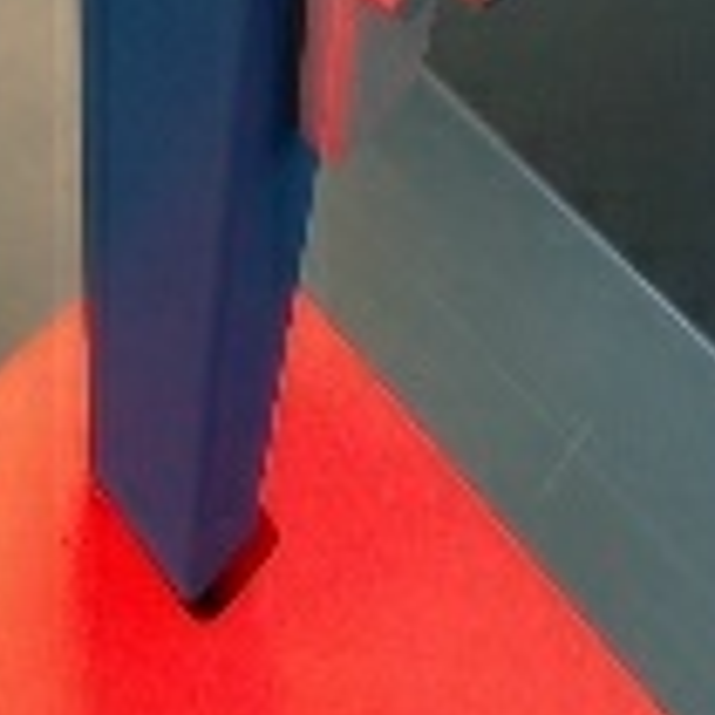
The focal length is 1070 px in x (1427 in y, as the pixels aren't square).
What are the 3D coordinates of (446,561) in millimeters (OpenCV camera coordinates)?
(18, 32, 236)

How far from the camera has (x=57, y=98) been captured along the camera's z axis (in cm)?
33.1

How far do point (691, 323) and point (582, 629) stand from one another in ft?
0.419

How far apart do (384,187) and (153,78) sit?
0.669ft

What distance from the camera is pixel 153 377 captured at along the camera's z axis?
0.183 m

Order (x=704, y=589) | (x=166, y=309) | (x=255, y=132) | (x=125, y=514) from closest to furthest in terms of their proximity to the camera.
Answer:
(x=255, y=132)
(x=166, y=309)
(x=125, y=514)
(x=704, y=589)

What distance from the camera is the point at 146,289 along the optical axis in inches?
6.69

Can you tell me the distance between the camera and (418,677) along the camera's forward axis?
22.5cm

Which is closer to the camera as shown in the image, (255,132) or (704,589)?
(255,132)

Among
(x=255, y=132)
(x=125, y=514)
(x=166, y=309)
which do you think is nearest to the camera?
(x=255, y=132)

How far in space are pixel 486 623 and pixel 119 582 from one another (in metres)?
0.076

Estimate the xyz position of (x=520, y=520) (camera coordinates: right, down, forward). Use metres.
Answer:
(0.043, 0.032, 0.302)

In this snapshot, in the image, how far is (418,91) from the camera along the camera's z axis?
0.360 m

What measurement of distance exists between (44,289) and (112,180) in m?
0.152

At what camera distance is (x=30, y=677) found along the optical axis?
0.681 feet

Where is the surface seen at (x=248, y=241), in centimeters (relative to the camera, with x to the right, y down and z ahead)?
(-1.6, -1.3, 15.4)

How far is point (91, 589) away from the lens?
0.217 meters

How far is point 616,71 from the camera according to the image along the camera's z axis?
1.075ft

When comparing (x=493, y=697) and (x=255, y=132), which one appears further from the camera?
(x=493, y=697)

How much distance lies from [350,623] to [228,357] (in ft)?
0.233

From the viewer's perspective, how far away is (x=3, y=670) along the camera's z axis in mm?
207

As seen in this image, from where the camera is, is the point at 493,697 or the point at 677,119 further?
the point at 677,119

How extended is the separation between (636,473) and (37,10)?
218 millimetres
